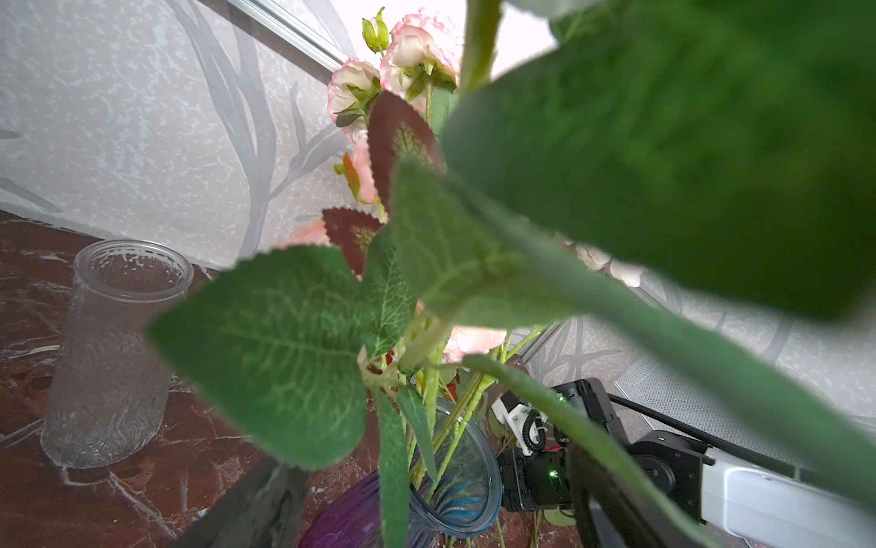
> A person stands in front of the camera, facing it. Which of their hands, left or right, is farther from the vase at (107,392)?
Left
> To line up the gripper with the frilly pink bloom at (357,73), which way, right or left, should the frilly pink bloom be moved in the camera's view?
Right
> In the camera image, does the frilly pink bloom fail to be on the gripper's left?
No
